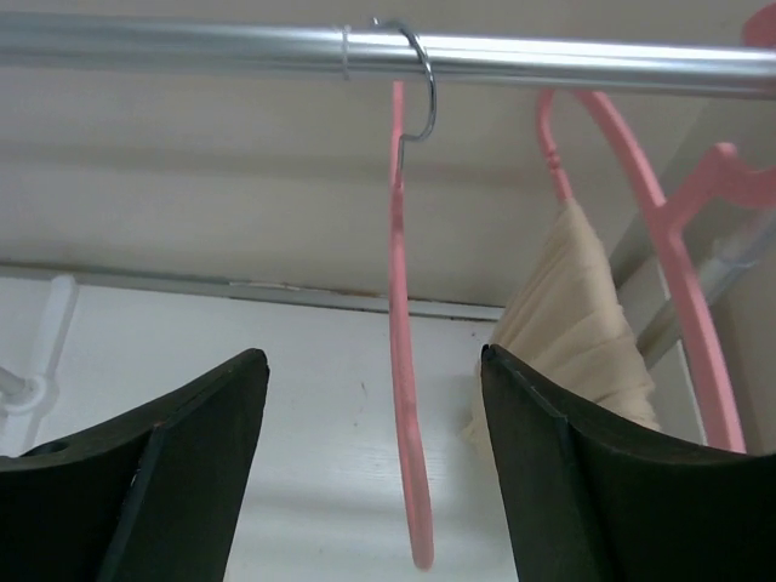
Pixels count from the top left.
| gap fingertips the shiny metal rail at (182, 43) | 13.9 cm |
| left/right shift for the smaller bunched beige garment at (570, 315) | right: 13.9 cm |
| fingertip advance needed to reach the smaller bunched beige garment at (570, 315) | 13.4 cm |
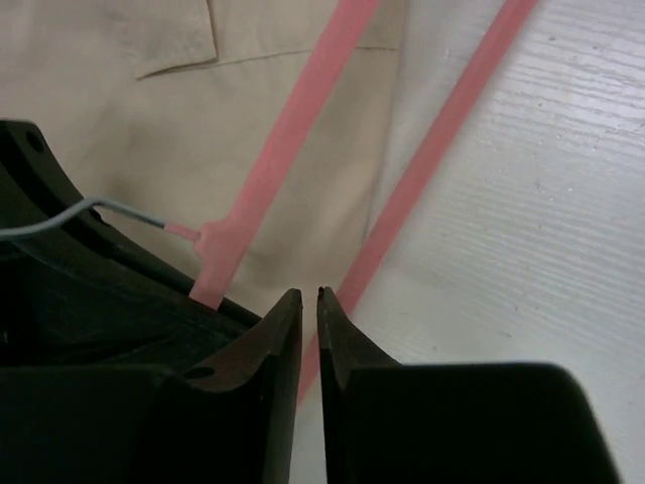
| gap fingertips the patch pocket at (172, 30) | 16.8 cm |
| left/right shift for the pale beige cotton trousers at (152, 132) | left: 9.7 cm |
| fingertip advance needed to reach the pale beige cotton trousers at (152, 132) | 12.3 cm |
